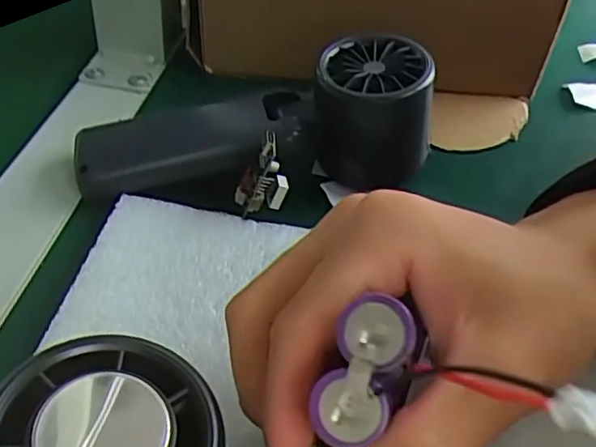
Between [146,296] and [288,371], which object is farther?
[146,296]

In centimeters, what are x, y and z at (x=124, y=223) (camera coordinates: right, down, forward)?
(-7.2, 0.0, 26.5)

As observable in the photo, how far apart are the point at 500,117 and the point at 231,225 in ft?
0.589

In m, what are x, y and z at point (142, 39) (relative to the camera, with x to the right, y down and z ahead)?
(-0.089, -0.106, 0.366)

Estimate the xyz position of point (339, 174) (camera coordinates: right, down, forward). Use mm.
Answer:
(20, -24, 311)

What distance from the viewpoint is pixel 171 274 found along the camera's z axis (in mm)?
248

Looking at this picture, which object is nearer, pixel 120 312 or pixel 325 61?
pixel 120 312

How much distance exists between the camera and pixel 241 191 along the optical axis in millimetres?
285

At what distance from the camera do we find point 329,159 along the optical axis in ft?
1.017

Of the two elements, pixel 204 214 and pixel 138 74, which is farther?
pixel 138 74

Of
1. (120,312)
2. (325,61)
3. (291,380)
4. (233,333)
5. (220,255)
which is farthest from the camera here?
(325,61)

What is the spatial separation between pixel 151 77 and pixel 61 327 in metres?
0.178

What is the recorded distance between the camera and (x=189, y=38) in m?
0.358

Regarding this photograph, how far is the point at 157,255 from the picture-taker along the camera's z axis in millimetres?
255

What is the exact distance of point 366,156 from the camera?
0.997ft

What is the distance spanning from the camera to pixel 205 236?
0.263m

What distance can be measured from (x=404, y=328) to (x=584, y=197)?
119mm

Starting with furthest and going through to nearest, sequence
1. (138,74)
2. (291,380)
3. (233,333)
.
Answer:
(138,74), (233,333), (291,380)

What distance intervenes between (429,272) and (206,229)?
126 mm

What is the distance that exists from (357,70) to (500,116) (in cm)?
11.5

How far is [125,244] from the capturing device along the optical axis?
0.840ft

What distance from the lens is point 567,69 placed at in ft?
1.313

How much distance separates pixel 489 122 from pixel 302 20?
12.7 centimetres
